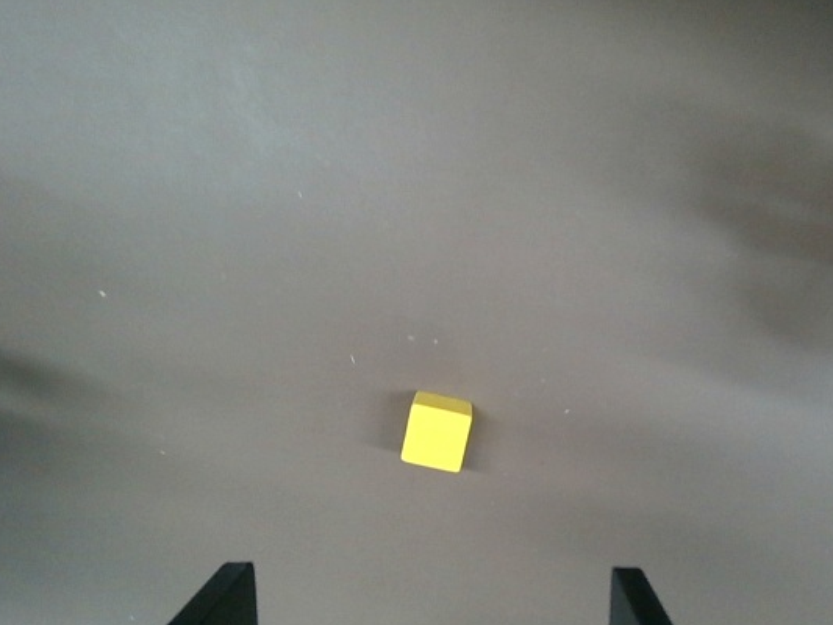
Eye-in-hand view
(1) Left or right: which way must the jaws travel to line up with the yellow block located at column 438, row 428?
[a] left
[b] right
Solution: a
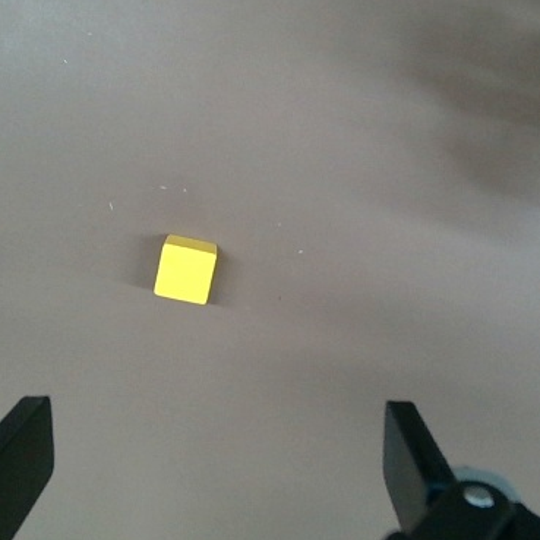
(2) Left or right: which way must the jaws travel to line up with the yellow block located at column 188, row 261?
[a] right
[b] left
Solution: b
